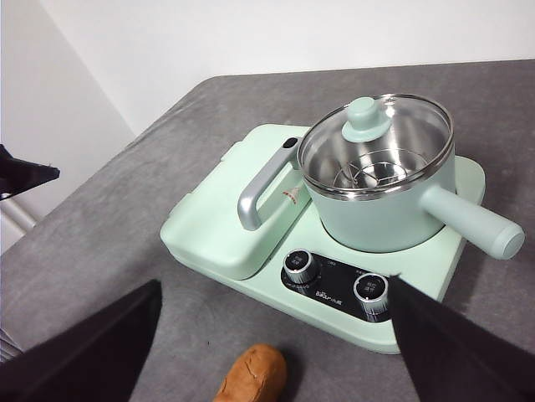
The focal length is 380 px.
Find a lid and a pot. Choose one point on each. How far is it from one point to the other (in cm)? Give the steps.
Lid: at (383, 142), depth ≈ 39.5 cm
Pot: at (364, 192), depth ≈ 34.6 cm
Offset across the image ≈ 6.1 cm
Depth offset = 39.5 - 34.6 = 4.9 cm
Straight-line distance = √(offset across the image² + depth offset²) = √(6.1² + 4.9²) = 7.8 cm
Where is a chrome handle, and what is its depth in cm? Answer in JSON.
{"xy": [247, 213], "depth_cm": 43.3}
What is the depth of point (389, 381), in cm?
36.0
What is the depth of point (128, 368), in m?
0.101
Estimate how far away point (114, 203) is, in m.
0.784
